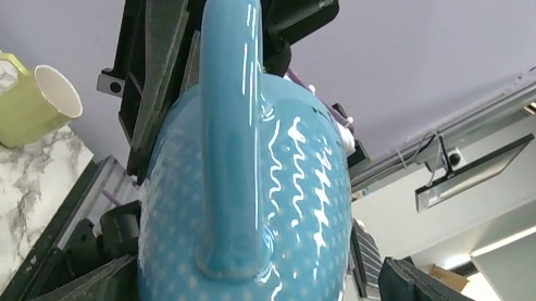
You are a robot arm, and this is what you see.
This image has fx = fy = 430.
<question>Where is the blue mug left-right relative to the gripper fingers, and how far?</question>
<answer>left: 0.1 centimeters</answer>
